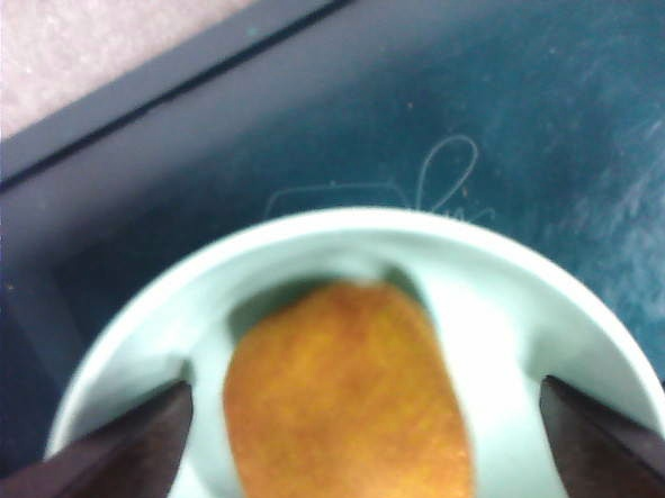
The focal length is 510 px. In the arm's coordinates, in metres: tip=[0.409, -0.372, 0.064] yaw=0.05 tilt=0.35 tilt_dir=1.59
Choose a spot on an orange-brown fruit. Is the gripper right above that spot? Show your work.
Orange-brown fruit: pixel (343, 432)
Spot straight below the gripper: (372, 393)
Offset right in the image ≈ -0.006 m
Offset up in the image ≈ -0.003 m
Image right, in the arm's axes = (cos(yaw), sin(yaw)) = (cos(0.05), sin(0.05)) = (0.999, 0.050)
Image up, in the arm's axes = (-sin(yaw), cos(yaw)) = (-0.050, 0.999)
Move = offset right × image right + offset up × image up = -0.006 × (0.999, 0.050) + (-0.003) × (-0.050, 0.999) = (-0.006, -0.003) m
New position = tip + move = (0.409, -0.372) + (-0.006, -0.003) = (0.403, -0.375) m
Distance to move = √((-0.006)² + (-0.003)²) = 0.007 m
Lined up (within 0.02 m)? 0.007 < 0.02, so yes
